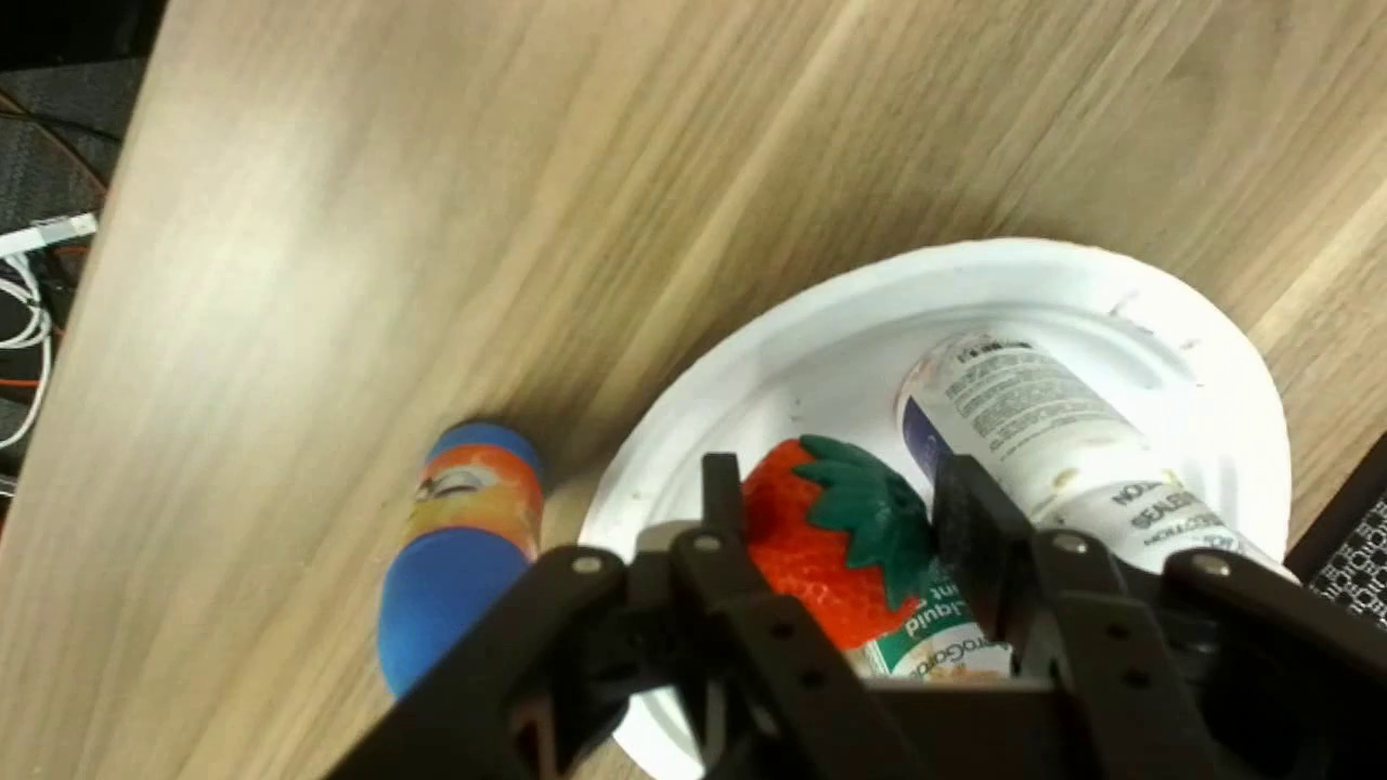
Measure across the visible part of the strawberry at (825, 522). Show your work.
Actual size: about 4.3 cm
Edges: (759, 462), (916, 604)
Apparent size = sqrt((916 - 759)^2 + (604 - 462)^2) = 212 px
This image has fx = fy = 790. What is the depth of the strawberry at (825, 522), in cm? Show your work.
Depth = focal length * actual size / apparent size = 790 * 4.3 / 212 = 16.0 cm
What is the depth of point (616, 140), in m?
0.190
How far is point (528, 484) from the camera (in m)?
0.200
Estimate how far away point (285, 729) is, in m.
0.255
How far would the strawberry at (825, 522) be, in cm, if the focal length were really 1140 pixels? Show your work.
Depth = focal length * actual size / apparent size = 1140 * 4.3 / 212 = 23.1 cm
